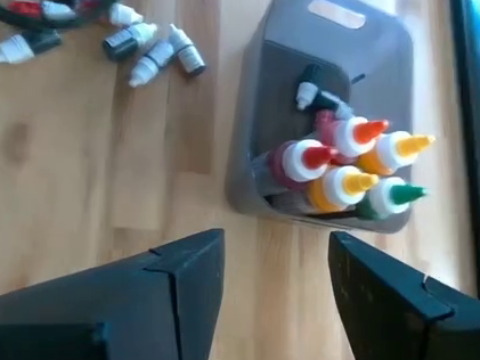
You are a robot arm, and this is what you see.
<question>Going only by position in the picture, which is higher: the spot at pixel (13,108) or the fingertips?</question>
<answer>The spot at pixel (13,108).</answer>
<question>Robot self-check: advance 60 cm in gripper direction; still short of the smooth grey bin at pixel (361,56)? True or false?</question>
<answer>False.</answer>
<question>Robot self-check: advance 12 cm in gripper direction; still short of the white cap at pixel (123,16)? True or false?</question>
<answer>True.</answer>
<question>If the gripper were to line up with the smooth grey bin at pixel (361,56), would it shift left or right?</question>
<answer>Right.</answer>
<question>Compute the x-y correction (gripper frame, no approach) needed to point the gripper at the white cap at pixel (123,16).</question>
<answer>112 mm to the left, 77 mm up.</answer>
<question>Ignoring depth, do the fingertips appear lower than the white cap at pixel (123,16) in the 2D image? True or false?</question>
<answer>True.</answer>
